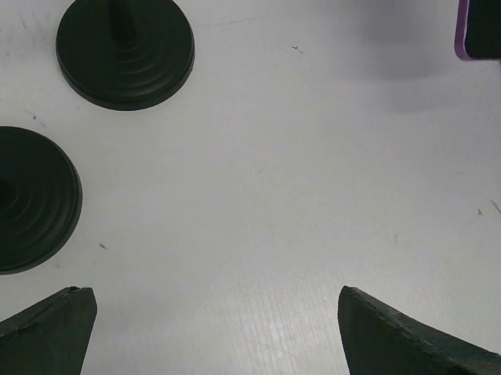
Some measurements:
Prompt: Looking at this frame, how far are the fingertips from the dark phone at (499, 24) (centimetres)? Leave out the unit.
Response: 28.6

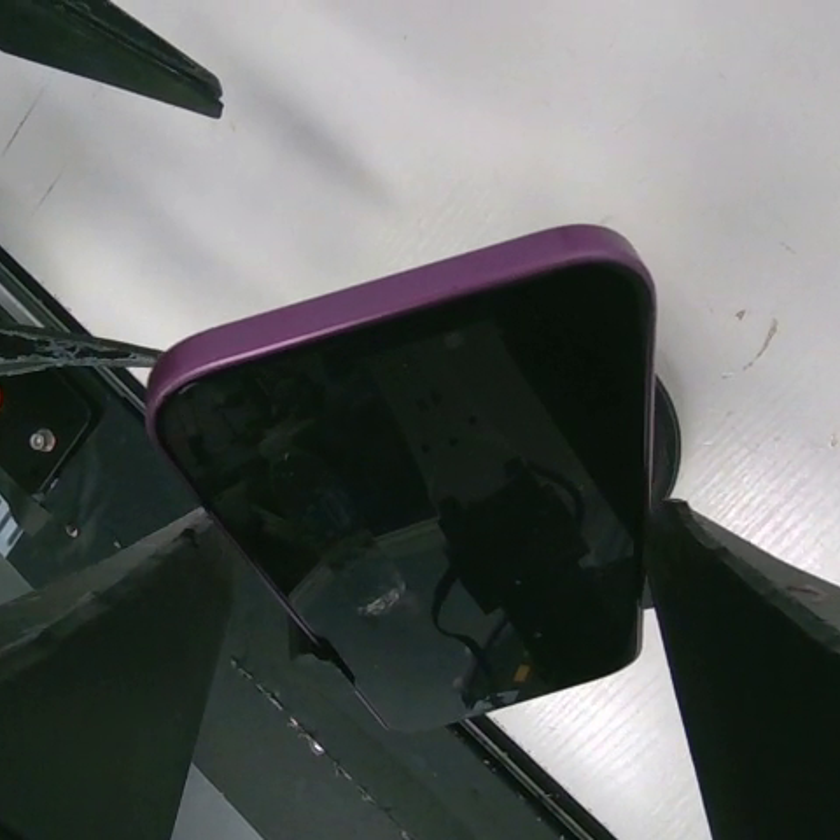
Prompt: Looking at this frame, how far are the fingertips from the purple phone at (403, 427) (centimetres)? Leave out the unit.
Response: 4.0

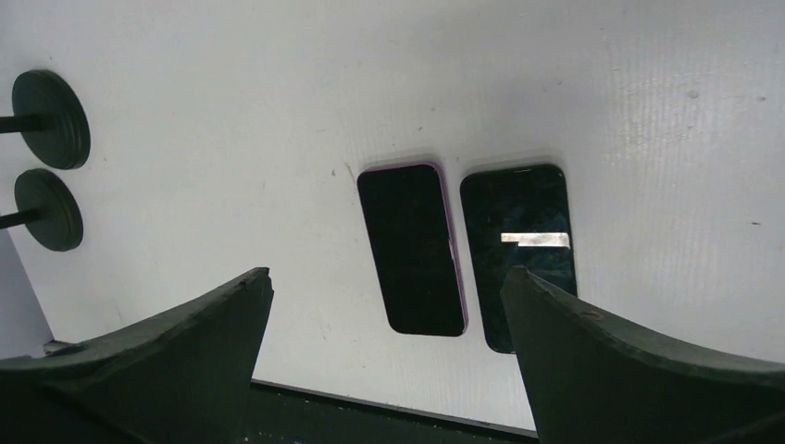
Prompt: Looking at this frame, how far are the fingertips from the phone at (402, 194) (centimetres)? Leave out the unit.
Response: 16.2

